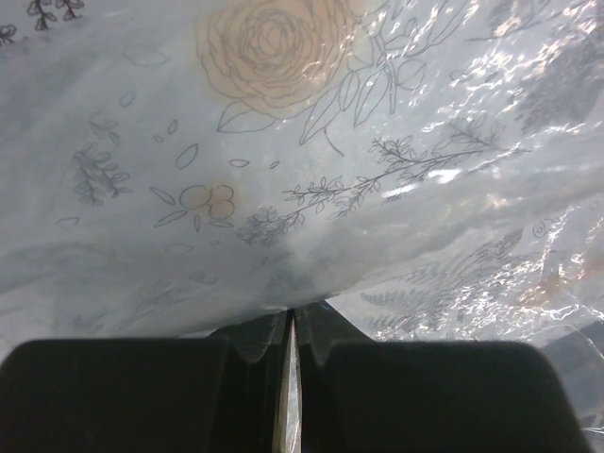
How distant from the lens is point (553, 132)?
13.6cm

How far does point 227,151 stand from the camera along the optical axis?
0.104 m

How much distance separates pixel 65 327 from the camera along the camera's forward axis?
13.2cm

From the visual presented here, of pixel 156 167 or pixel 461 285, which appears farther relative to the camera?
pixel 461 285

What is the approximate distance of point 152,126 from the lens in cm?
9.3

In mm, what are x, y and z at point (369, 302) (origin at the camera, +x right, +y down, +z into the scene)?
(37, 35, 180)

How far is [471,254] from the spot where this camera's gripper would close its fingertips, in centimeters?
9.1

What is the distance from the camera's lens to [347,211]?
133 millimetres

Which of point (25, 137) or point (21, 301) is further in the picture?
point (21, 301)

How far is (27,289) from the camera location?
11.6 cm

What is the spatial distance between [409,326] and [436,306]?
0.063 feet

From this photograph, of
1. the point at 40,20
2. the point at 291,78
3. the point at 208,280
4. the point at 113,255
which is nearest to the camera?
the point at 40,20

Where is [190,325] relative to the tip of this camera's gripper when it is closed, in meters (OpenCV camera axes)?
(-0.041, 0.021, 0.002)

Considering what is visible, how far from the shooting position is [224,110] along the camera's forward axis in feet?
0.315

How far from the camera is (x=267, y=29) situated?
86 mm

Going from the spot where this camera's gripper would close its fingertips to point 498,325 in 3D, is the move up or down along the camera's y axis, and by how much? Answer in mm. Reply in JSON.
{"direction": "down", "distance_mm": 46}

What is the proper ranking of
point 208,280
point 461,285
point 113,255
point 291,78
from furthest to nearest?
point 461,285
point 208,280
point 113,255
point 291,78

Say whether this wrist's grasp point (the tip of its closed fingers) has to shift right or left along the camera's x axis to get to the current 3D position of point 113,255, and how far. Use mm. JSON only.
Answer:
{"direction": "left", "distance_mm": 56}

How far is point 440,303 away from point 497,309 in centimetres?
5.6

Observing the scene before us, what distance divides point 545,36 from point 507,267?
126 mm

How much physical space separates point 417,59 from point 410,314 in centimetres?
13.9

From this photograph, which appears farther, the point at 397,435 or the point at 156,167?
the point at 156,167

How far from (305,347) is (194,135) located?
0.061m

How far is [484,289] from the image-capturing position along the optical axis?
0.681 ft

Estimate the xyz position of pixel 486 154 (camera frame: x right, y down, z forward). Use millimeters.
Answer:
(70, -28, 134)

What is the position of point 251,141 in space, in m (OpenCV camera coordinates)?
(-0.012, -0.025, 0.104)
